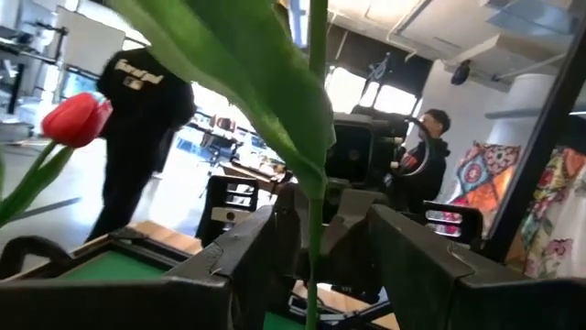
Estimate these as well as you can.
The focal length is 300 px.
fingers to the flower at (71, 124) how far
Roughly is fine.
0.21 m.
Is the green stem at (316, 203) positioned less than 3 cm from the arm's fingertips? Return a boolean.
True
